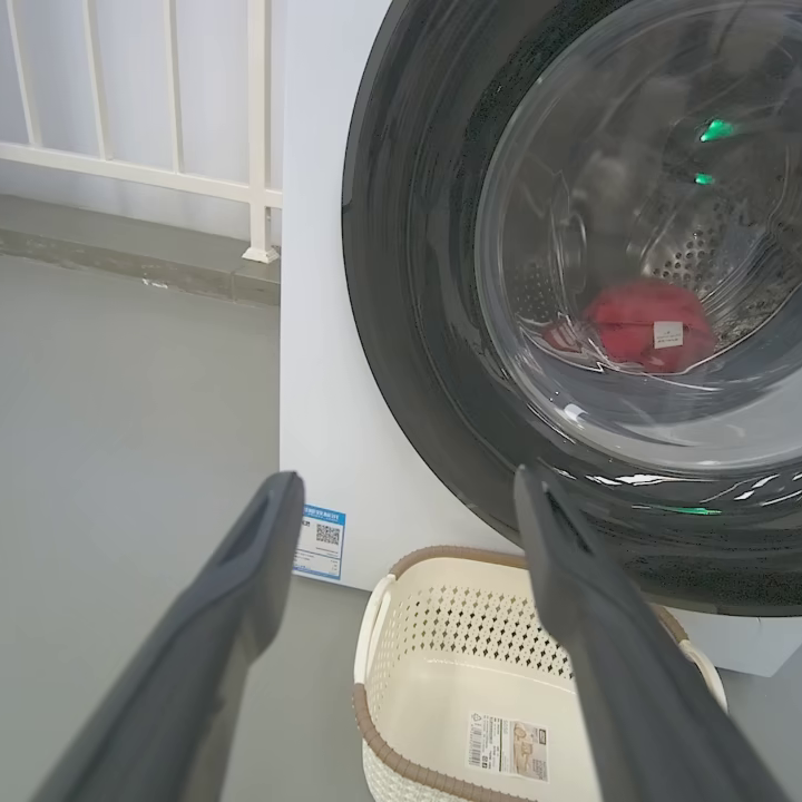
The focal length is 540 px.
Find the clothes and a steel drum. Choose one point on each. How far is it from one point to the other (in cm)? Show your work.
Clothes: pixel (638, 323), depth: about 48.9 cm
Steel drum: pixel (715, 233), depth: about 42.5 cm
Gap across the image: about 7.4 cm
Depth gap = 48.9 - 42.5 = 6.4 cm
Total distance = sqrt(gap across the image^2 + depth gap^2) = sqrt(7.4^2 + 6.4^2) = 9.8 cm
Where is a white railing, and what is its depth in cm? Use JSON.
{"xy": [261, 119], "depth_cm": 99.6}
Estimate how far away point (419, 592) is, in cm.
52.5
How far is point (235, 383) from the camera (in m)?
0.929
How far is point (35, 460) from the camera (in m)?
0.706
